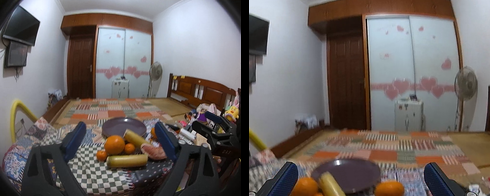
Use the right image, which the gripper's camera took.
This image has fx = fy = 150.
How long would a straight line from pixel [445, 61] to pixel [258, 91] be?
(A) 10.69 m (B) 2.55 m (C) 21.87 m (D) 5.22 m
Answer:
B
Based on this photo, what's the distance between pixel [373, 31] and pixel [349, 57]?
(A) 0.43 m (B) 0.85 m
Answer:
B
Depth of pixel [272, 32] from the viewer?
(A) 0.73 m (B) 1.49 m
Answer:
B
